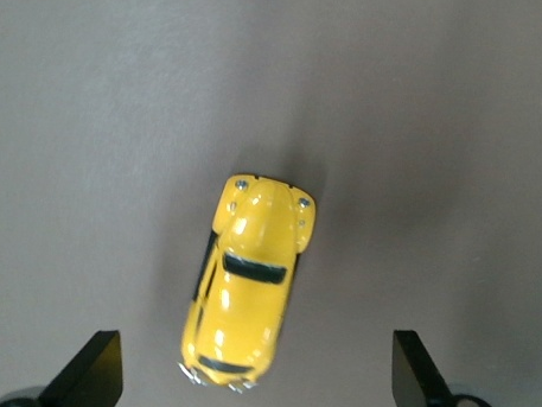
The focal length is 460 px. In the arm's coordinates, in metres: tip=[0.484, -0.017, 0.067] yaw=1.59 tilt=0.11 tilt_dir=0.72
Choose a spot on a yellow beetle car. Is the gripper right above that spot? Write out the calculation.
Yellow beetle car: at (263, 222)
Where the gripper would land: (257, 289)
Error right in the picture ~ 0.005 m
Error up in the picture ~ 0.029 m
Picture right, in the arm's axes = (cos(yaw), sin(yaw)) = (cos(1.59), sin(1.59)) = (-0.019, 1.000)
Picture up, in the arm's axes = (-sin(yaw), cos(yaw)) = (-1.000, -0.019)
Move = error right * picture right + error up * picture up = 0.005 * (-0.019, 1.000) + 0.029 * (-1.000, -0.019) = (-0.029, 0.004) m
Goal = tip + move = (0.484, -0.017) + (-0.029, 0.004) = (0.455, -0.013) m
Length of the move = sqrt((-0.029)**2 + 0.004**2) = 0.029 m
Lined up (within 0.02 m)? 0.029 >= 0.02, so no
